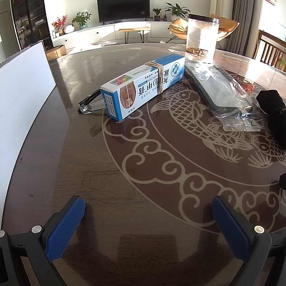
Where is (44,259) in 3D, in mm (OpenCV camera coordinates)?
(-42, 48, 39)

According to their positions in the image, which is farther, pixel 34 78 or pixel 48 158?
pixel 34 78

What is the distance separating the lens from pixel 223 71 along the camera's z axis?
247 mm

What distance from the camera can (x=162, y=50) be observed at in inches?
13.89

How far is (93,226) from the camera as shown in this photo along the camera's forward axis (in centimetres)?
10.0

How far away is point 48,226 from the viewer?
0.063m

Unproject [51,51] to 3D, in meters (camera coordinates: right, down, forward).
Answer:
(-1.495, -1.530, 1.810)

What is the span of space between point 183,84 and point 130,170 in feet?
0.552

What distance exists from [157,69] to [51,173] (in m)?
0.167

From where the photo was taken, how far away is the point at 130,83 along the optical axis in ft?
0.493

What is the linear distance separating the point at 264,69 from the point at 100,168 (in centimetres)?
58.0

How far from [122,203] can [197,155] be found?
0.268ft

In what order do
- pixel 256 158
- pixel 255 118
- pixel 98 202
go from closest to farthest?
pixel 98 202 → pixel 256 158 → pixel 255 118

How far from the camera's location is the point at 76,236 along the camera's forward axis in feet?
0.308

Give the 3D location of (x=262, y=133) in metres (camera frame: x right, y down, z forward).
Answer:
(0.160, -0.017, 0.157)

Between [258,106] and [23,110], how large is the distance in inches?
14.02

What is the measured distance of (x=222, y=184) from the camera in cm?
11.8

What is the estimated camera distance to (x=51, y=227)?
0.063 metres

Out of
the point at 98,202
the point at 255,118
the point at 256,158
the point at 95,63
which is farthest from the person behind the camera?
the point at 95,63

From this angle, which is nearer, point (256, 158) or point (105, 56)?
point (256, 158)

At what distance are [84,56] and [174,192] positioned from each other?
426mm

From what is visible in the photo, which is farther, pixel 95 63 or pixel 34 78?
pixel 95 63

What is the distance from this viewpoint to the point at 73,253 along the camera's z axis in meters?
0.085
